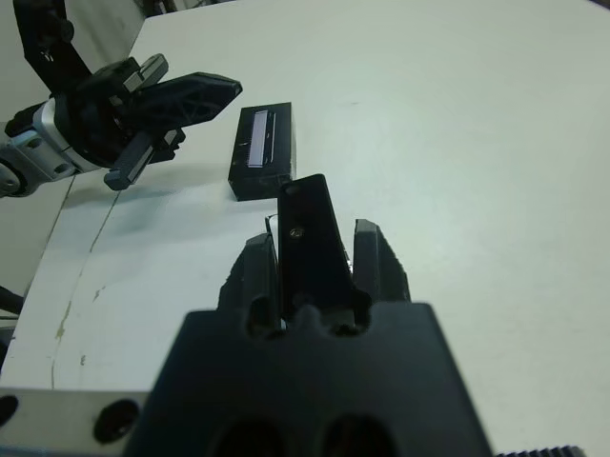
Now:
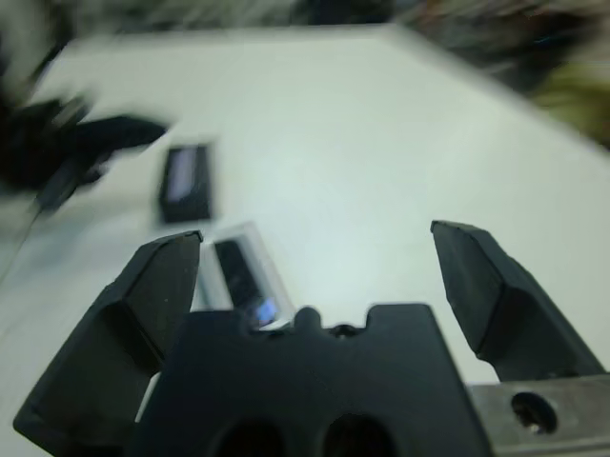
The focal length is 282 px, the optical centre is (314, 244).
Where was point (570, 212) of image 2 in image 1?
out of view
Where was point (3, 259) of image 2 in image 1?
[94, 228]
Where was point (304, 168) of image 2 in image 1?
[395, 131]
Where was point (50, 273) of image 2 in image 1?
[134, 246]
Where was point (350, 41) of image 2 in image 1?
out of view
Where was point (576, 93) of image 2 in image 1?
out of view
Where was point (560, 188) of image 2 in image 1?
out of view
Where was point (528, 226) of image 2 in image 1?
out of view
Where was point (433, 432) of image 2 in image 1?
on the gripper
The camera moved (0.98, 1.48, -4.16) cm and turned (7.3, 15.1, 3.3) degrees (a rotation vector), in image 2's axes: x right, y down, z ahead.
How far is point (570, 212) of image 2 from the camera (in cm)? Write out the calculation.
Same point in image 1: out of view, so can't triangulate
Depth by eye ≈ 31.7 cm
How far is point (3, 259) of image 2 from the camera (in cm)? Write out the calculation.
Same point in image 1: (94, 228)
Lens distortion: too large to triangulate
Depth by eye ≈ 23.4 cm
